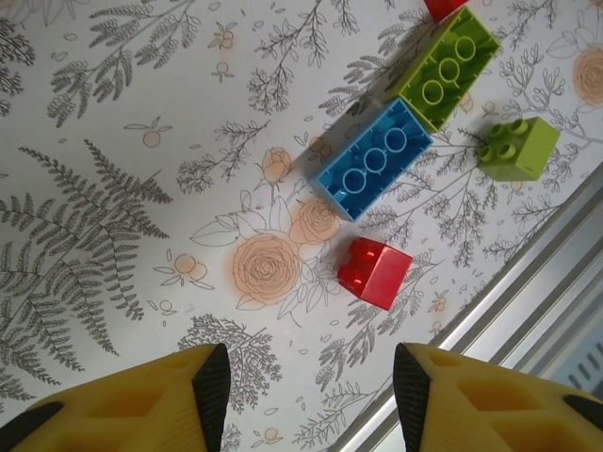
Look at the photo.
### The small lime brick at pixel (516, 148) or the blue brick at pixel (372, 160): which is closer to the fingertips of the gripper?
the blue brick

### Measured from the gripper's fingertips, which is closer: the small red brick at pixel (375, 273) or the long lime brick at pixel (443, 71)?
the small red brick

